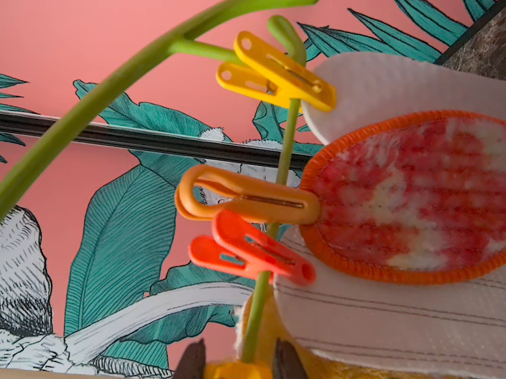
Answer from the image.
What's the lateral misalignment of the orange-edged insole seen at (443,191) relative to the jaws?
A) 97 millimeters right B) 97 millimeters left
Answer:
A)
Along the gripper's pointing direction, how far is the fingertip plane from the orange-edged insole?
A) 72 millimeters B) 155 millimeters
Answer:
A)
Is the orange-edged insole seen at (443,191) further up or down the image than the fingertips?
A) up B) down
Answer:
A)
